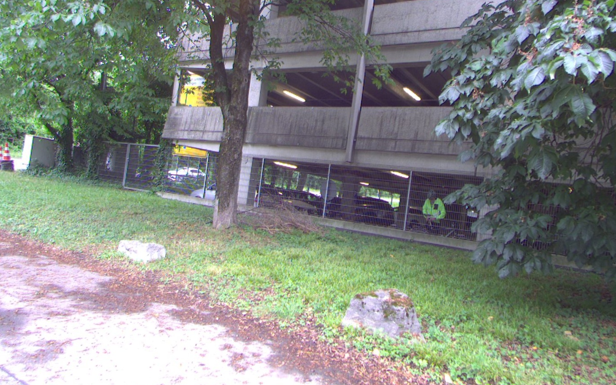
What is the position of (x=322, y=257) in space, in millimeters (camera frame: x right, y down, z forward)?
(242, 1013, 7179)

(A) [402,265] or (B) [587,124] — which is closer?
(B) [587,124]

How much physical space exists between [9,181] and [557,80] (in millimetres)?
16686

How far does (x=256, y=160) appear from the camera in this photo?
1485cm

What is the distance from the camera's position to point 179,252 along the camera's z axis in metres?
7.15

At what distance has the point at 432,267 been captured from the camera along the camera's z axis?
7.16 meters

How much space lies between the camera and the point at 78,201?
11565 mm

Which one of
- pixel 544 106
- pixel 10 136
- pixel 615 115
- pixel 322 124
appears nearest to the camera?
pixel 544 106

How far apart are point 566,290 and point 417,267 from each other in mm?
2249

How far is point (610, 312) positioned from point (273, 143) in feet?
34.1

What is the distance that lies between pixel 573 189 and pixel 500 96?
1.59 meters

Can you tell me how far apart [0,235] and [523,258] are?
7839 mm

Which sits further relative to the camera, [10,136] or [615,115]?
[10,136]

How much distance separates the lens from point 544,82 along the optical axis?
2.63 m

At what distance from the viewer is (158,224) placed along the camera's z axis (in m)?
9.33

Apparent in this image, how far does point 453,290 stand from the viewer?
5.90 meters

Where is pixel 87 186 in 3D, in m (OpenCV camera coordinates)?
(-8.45, -0.20, 17.19)

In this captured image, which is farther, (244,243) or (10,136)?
(10,136)

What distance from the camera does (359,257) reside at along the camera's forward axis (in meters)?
7.31

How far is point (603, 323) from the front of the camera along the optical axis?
16.5ft

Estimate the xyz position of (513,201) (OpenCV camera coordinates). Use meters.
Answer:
(2.48, 0.10, 5.29)

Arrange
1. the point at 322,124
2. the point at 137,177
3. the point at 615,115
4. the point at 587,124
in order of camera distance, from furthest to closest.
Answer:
the point at 137,177 > the point at 322,124 > the point at 615,115 > the point at 587,124

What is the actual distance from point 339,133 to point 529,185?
7.79m
